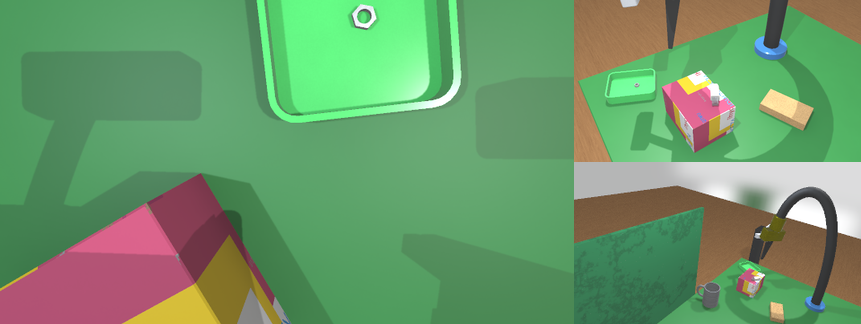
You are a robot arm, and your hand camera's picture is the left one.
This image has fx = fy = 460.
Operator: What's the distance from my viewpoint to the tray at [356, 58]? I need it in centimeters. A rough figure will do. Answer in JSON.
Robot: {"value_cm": 22}
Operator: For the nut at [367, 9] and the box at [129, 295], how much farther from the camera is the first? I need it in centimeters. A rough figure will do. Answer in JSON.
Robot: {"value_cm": 5}
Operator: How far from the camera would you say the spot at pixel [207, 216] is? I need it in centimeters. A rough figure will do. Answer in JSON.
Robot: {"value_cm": 20}
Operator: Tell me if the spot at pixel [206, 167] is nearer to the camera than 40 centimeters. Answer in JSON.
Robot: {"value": true}
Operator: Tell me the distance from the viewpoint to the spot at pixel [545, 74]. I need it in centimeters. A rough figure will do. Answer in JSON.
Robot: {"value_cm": 21}
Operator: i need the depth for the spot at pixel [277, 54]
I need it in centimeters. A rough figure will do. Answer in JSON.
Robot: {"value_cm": 22}
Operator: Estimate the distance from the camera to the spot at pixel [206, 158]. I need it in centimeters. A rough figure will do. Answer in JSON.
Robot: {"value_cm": 23}
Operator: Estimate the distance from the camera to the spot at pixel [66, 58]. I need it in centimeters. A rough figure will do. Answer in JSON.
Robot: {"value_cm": 23}
